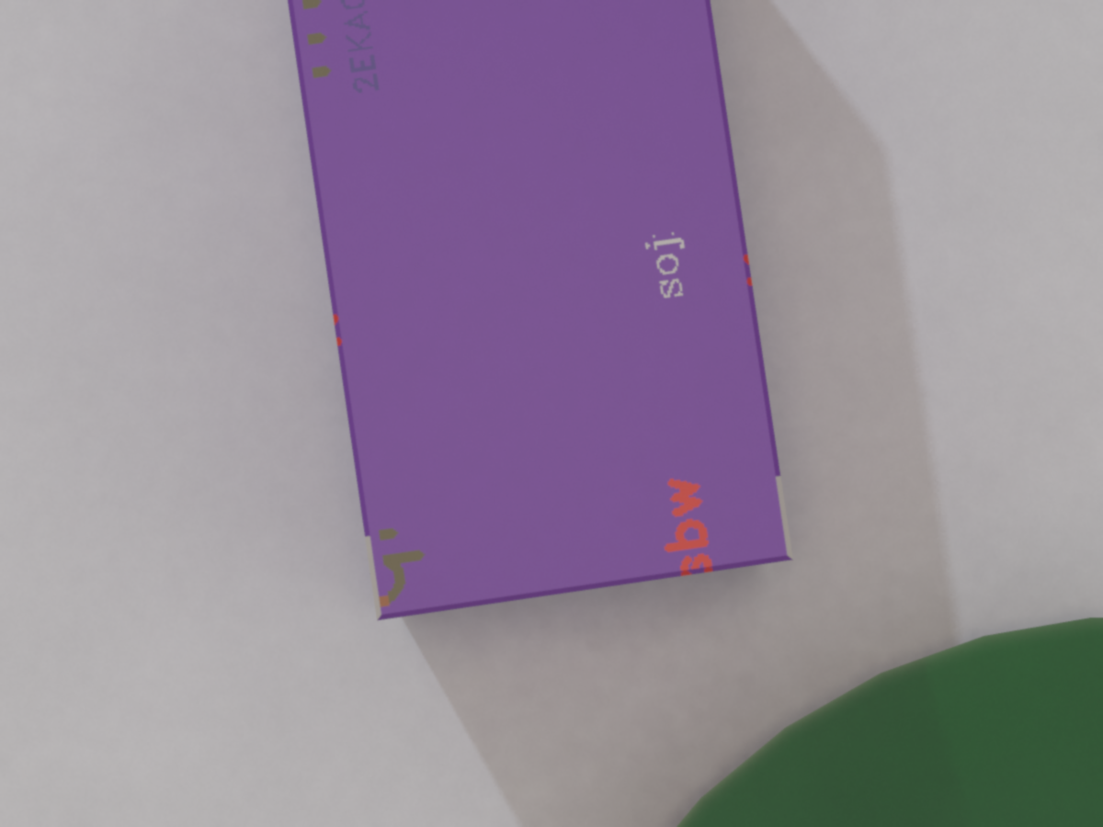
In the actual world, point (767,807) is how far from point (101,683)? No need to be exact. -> My estimate is 11 centimetres.
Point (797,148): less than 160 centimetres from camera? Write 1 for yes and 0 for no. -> 1
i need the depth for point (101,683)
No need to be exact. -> Point (101,683) sits about 66 centimetres away.
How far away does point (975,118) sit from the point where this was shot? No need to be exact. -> The depth is 66 centimetres.
